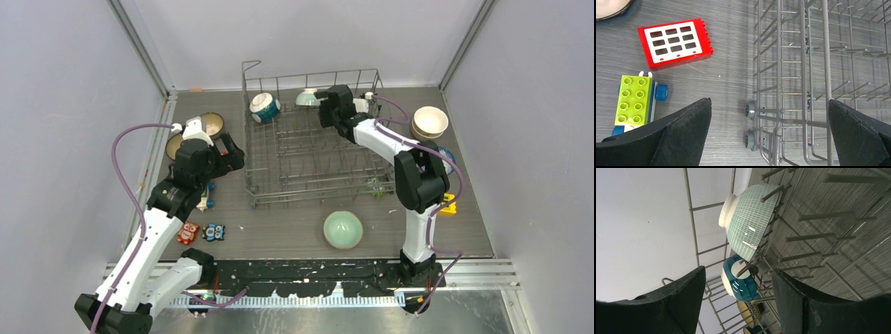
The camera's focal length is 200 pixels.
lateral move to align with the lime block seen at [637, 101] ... Left 17.3 centimeters
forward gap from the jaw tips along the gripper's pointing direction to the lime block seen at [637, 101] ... 5.9 centimeters
